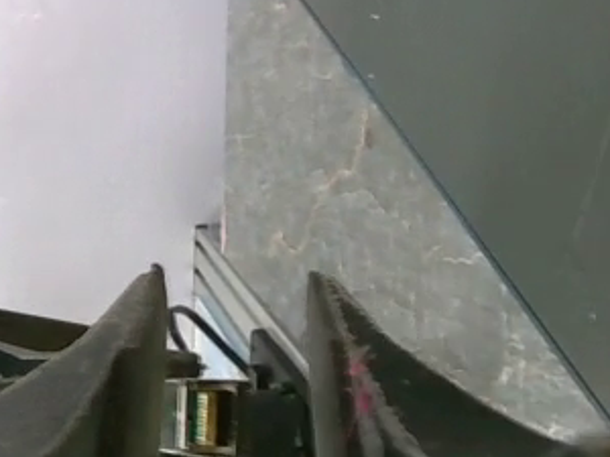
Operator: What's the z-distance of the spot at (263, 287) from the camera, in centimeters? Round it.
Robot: 62
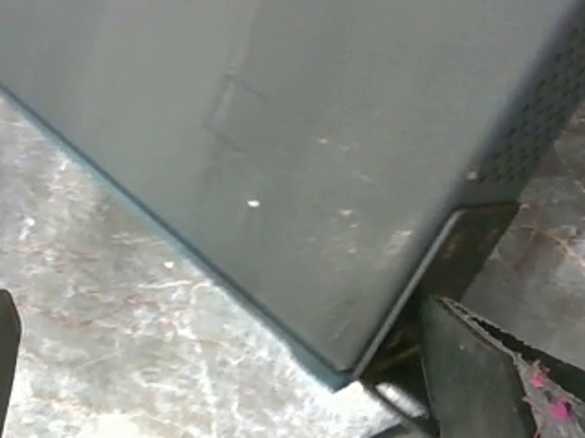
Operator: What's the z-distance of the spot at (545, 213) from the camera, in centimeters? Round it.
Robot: 17
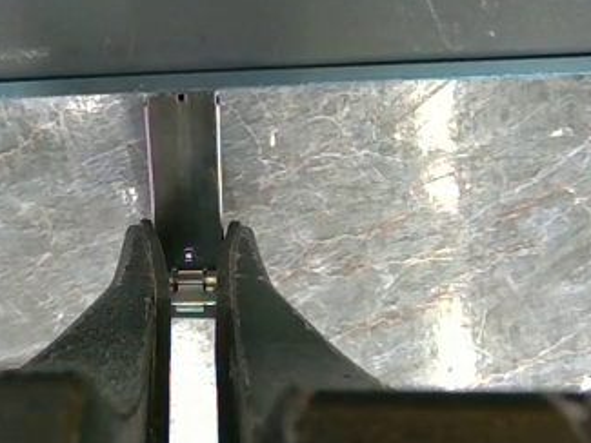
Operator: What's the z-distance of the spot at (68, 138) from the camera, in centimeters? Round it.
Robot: 15
